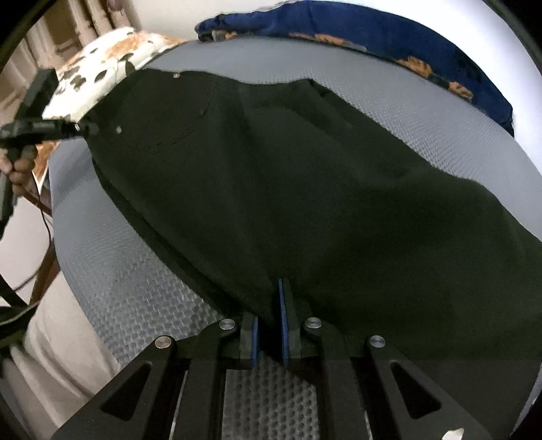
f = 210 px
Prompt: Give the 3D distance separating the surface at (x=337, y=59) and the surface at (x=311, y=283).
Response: 37 cm

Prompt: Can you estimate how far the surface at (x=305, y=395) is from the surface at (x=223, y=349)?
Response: 7 cm

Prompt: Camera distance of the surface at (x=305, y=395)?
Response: 9 cm

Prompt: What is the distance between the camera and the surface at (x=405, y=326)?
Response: 9 cm

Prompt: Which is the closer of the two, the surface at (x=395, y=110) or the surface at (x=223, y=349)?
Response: the surface at (x=223, y=349)

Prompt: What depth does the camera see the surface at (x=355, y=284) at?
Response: 10 cm

